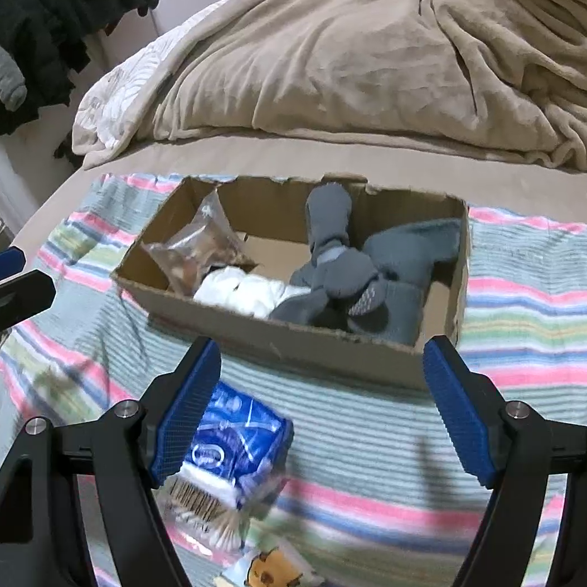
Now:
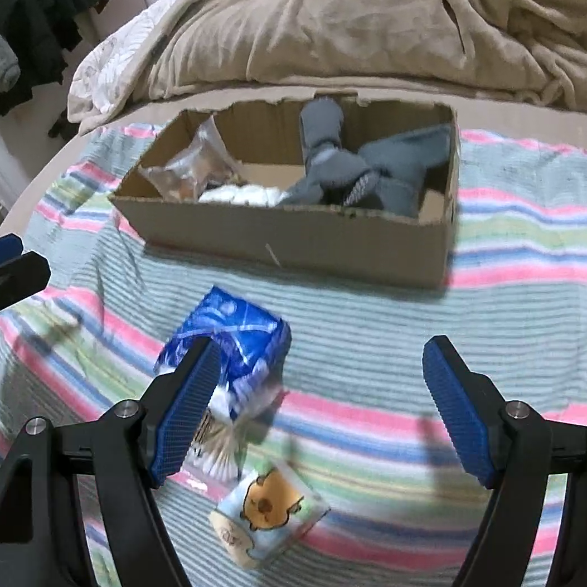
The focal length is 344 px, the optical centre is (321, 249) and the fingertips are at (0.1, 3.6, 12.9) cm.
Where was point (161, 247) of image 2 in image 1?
[165, 321]
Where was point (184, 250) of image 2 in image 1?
[188, 329]
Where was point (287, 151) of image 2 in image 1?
[292, 228]
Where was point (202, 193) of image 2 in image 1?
[206, 275]
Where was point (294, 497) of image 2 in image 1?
[293, 573]
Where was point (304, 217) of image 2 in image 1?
[308, 335]
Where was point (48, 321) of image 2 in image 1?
[53, 385]
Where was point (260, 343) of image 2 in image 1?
[264, 441]
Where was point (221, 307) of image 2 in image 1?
[226, 404]
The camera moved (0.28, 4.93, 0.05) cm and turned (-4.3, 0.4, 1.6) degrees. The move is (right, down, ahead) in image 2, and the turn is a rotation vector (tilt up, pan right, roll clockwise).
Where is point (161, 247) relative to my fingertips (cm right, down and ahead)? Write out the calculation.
Match in image 1: (165, 321)
Lens distortion: too large to triangulate
Depth ≈ 28.2 cm
Right of the camera ≈ -14.1 cm
Down from the camera ≈ -0.2 cm
Offset = (right, down, depth) − fingertips = (-14.1, -0.2, 28.2) − (0.1, 3.6, 12.9) = (-14.2, -3.8, 15.3) cm
Between the fingers? no
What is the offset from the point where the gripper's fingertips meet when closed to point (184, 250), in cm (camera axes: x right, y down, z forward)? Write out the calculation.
Match in image 1: (188, 329)
Lens distortion: too large to triangulate
Depth ≈ 27.3 cm
Right of the camera ≈ -11.5 cm
Down from the camera ≈ 0.1 cm
Offset = (right, down, depth) − fingertips = (-11.5, 0.1, 27.3) − (0.1, 3.6, 12.9) = (-11.6, -3.5, 14.4) cm
Between the fingers? no
